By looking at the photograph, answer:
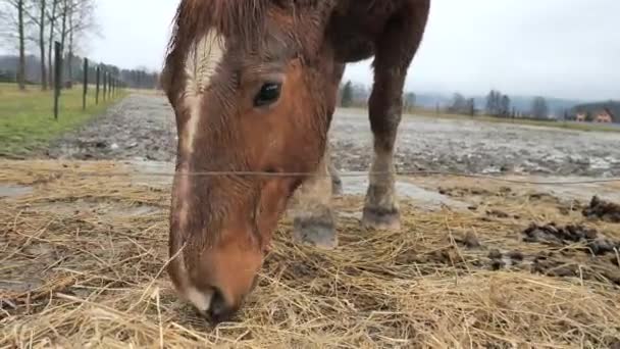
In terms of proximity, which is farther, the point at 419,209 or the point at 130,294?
the point at 419,209

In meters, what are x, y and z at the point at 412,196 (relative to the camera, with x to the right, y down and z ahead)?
(1.00, 0.21, 5.35)

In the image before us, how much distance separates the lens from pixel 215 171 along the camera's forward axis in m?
1.94

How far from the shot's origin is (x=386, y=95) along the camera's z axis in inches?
150

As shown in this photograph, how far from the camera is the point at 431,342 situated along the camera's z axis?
202 centimetres

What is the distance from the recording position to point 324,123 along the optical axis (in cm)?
240

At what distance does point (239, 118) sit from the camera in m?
2.00

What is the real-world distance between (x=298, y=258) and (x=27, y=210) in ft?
6.86

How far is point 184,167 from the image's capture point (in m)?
1.93

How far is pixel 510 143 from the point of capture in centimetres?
1352

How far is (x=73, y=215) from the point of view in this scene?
3.73 m

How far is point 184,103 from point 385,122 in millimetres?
2236

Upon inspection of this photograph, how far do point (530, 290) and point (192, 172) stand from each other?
1.68 metres

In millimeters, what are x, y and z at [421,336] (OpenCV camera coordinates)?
(424, 614, 2084)

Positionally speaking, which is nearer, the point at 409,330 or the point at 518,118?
the point at 409,330

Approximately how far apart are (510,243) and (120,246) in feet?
8.07

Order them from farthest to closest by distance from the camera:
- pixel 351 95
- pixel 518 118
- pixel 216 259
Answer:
pixel 518 118, pixel 351 95, pixel 216 259

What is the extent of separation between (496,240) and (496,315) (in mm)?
1540

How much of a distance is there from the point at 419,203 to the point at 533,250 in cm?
156

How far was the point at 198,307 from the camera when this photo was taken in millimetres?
1891

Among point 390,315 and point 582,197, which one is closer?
point 390,315

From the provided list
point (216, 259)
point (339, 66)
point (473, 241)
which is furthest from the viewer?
point (473, 241)

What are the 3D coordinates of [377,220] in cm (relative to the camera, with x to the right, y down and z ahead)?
(46, 32, 376)
